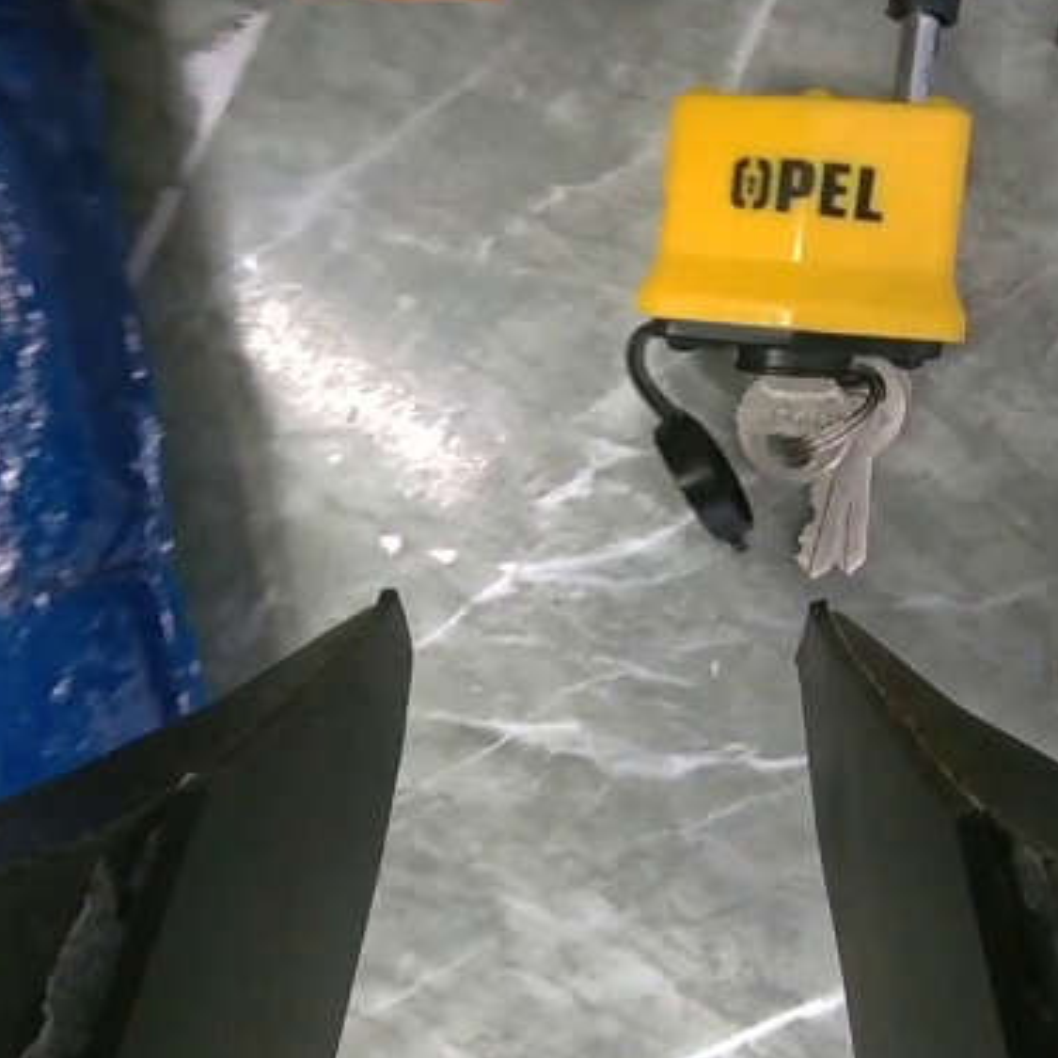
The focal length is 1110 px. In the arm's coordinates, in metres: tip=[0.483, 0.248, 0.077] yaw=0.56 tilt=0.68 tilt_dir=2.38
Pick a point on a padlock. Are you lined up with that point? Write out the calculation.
Padlock: at (808, 204)
Where the gripper would land if lowered vertically: (671, 530)
Error right in the picture ≈ 0.024 m
Error up in the picture ≈ 0.057 m
Picture right, in the arm's axes = (cos(yaw), sin(yaw)) = (cos(0.56), sin(0.56)) = (0.847, 0.531)
Picture up, in the arm's axes = (-sin(yaw), cos(yaw)) = (-0.531, 0.847)
Move = error right * picture right + error up * picture up = 0.024 * (0.847, 0.531) + 0.057 * (-0.531, 0.847) = (-0.010, 0.061) m
Goal = tip + move = (0.483, 0.248) + (-0.010, 0.061) = (0.473, 0.309) m
Distance to move = sqrt((-0.010)^2 + 0.061^2) = 0.062 m
Lined up (within 0.02 m)? 0.062 >= 0.02, so no
